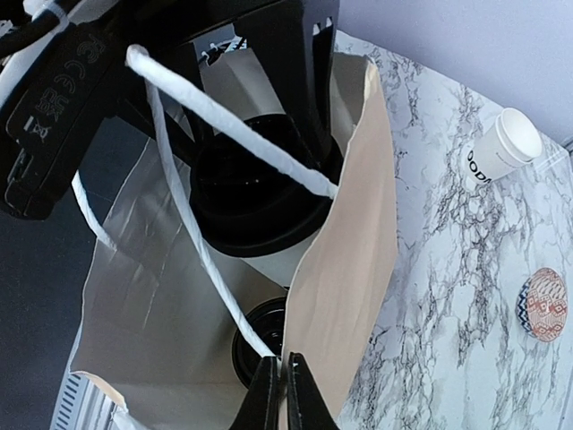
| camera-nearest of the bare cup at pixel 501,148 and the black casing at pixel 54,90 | the black casing |
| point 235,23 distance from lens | 9 centimeters |
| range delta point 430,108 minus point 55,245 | 14 centimeters |
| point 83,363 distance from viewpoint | 12 centimeters |
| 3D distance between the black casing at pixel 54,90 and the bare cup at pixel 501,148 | 49 centimeters |
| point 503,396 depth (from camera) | 34 centimeters |
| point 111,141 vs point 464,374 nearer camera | point 464,374 |
